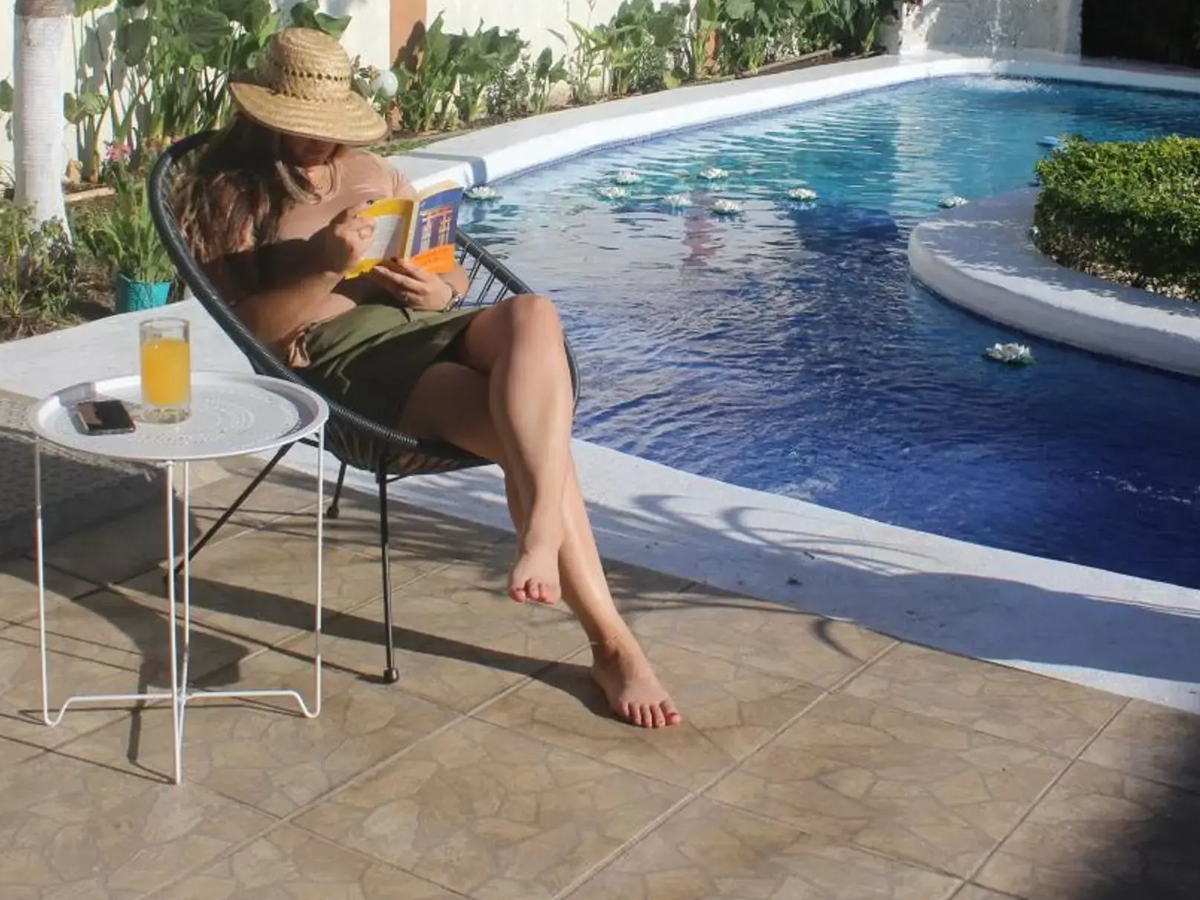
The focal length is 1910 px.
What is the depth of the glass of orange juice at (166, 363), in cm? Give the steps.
Edges: (164, 316), (166, 423)
Real span ≈ 22.1 cm
Span in pixels = √((166 - 164)² + (423 - 316)²) = 107 px
Depth = focal length × real span / span in pixels = 1910 × 22.1 / 107 = 394.5 cm
